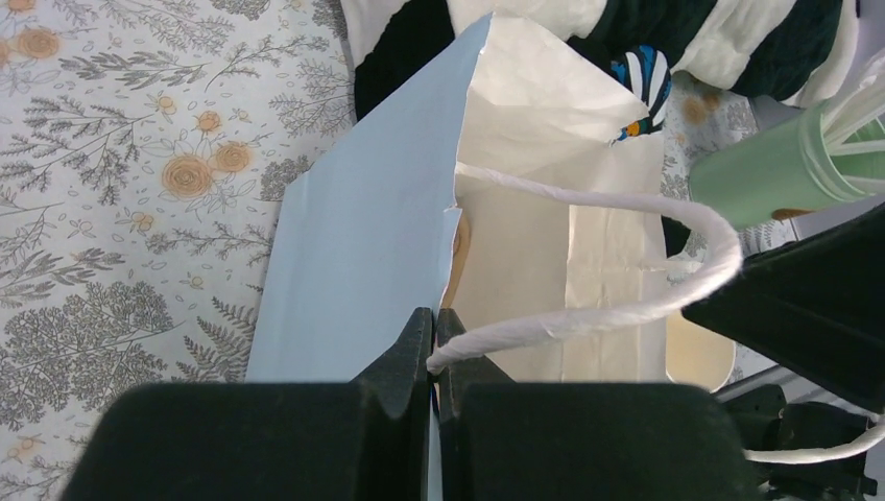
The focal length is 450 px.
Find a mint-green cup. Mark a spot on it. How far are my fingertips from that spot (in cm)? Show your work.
Where the fingertips would meet: pixel (438, 312), depth ≈ 14.9 cm
Mint-green cup: pixel (772, 176), depth ≈ 47.4 cm
Ahead = object depth − fingertip depth = 47.4 − 14.9 = 32.5 cm
Right of the fingertips ≈ 35.2 cm
Down from the fingertips ≈ -10.3 cm
Distance = √(ahead² + right² + down²) = √(32.5² + 35.2² + (-10.3)²) = 49.0 cm
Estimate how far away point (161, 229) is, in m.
0.376
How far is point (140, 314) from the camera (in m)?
0.360
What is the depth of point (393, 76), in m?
0.376
